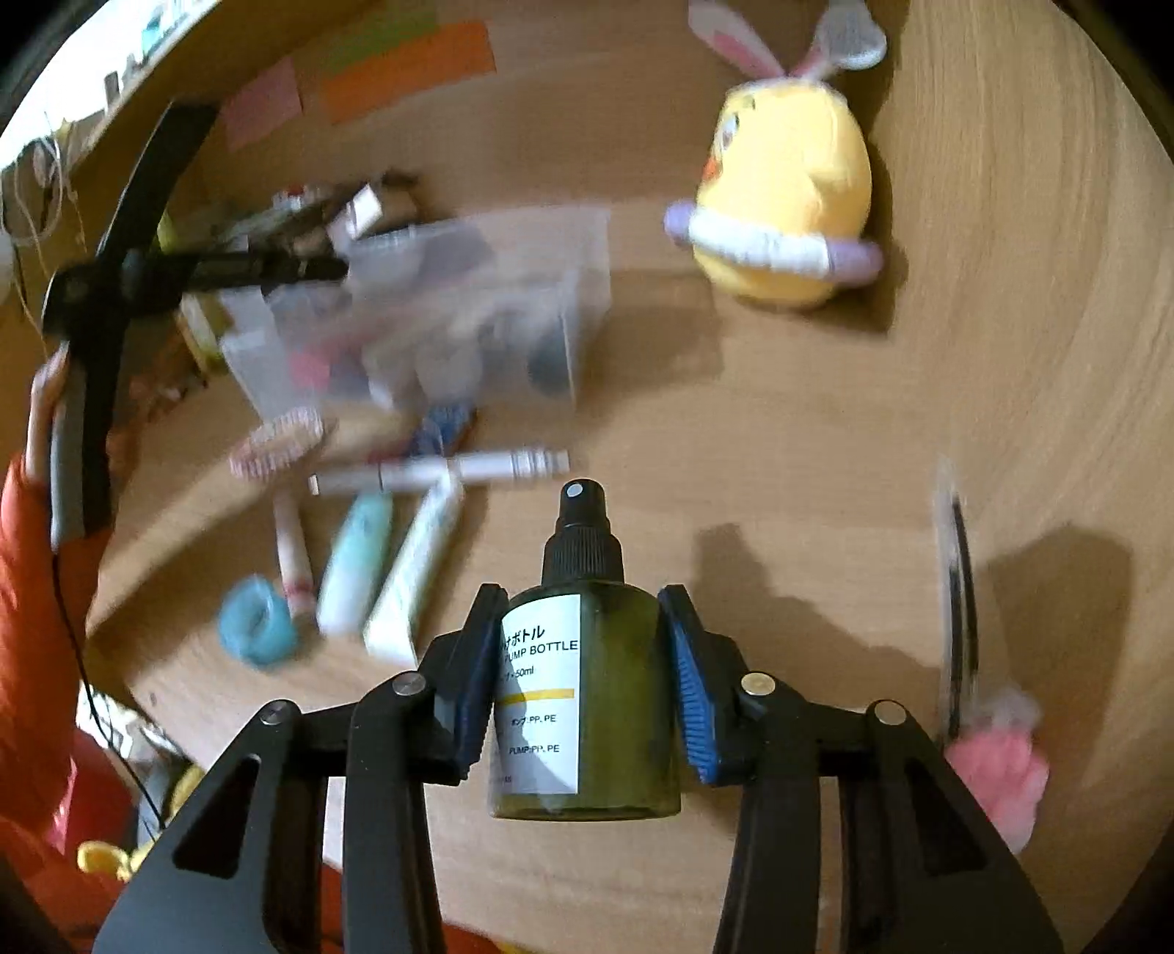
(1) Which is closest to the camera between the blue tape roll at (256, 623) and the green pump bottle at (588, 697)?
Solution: green pump bottle
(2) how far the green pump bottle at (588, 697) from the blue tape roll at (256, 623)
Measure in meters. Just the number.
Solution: 0.168
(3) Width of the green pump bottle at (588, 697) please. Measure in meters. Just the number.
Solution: 0.037
